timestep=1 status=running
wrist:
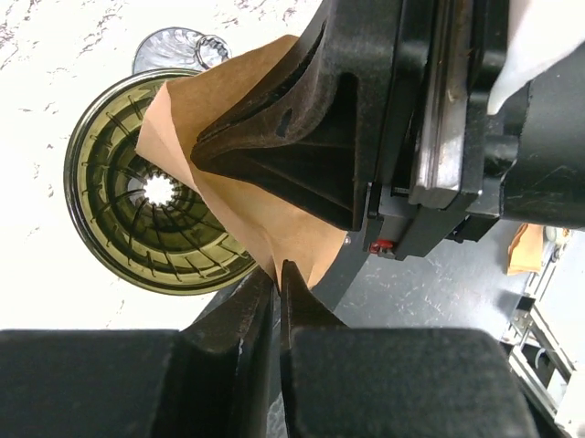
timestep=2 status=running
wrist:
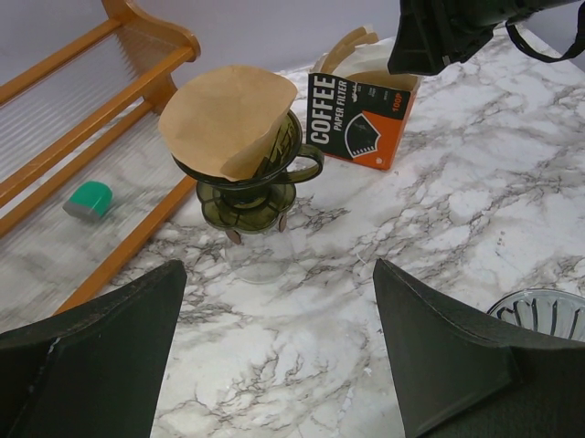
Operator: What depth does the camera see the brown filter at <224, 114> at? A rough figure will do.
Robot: The distance from the camera to the brown filter at <224, 114> is 11 in.
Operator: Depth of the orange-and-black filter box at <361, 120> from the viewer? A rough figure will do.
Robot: The picture puts the orange-and-black filter box at <361, 120> at a depth of 19 in.
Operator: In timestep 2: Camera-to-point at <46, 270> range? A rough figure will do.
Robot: By my estimate, the point at <46, 270> is 18 in from the camera.
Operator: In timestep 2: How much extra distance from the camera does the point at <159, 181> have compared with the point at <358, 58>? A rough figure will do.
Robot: Compared with the point at <358, 58>, the point at <159, 181> is farther from the lens by 4 in.
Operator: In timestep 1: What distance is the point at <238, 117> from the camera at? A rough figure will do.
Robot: Relative to the camera, the point at <238, 117> sits at a depth of 5 in.
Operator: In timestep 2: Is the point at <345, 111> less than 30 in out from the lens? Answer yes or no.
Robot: yes
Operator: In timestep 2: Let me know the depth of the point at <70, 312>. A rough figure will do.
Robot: Measured from the camera, the point at <70, 312> is 4 in away.
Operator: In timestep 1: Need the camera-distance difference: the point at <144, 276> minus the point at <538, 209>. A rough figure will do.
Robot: Seen from the camera, the point at <144, 276> lies further off than the point at <538, 209> by about 3 in.
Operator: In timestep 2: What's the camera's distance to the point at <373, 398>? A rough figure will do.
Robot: The picture puts the point at <373, 398> at a depth of 15 in.
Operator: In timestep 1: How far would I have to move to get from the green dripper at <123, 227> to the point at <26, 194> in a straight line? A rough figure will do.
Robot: The distance from the green dripper at <123, 227> to the point at <26, 194> is 8 in.
